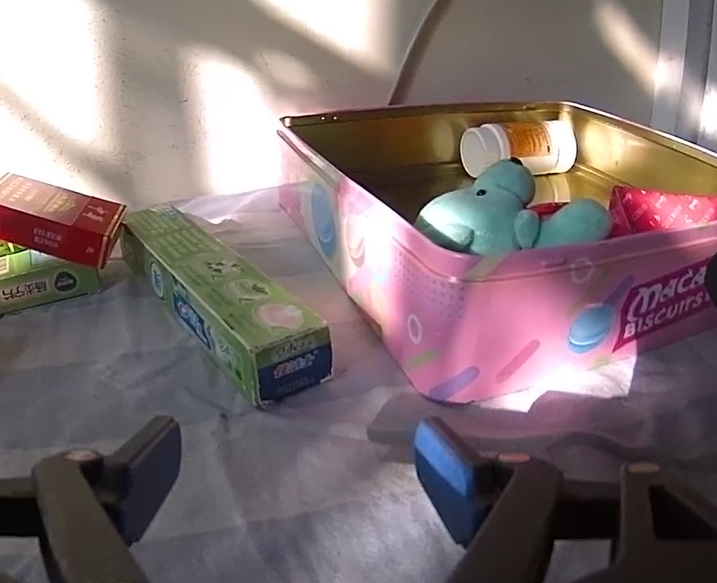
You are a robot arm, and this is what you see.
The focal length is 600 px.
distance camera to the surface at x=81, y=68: 430 millimetres
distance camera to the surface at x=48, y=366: 280 millimetres
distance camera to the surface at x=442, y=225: 318 millimetres
